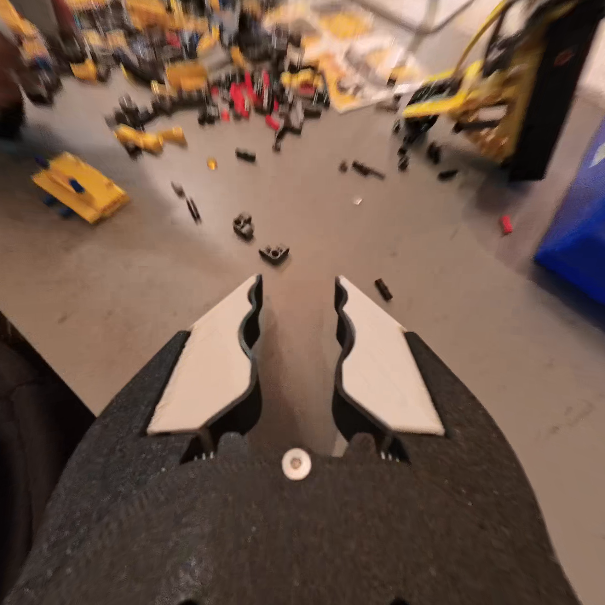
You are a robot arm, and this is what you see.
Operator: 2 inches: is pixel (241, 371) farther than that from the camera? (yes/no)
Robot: Yes.
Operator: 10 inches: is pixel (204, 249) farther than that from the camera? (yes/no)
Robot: No.
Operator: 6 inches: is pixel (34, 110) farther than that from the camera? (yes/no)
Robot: Yes.
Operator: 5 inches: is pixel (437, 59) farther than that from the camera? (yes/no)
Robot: Yes.
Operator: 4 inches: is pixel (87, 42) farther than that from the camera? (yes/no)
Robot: Yes.
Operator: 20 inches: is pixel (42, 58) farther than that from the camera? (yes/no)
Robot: No.
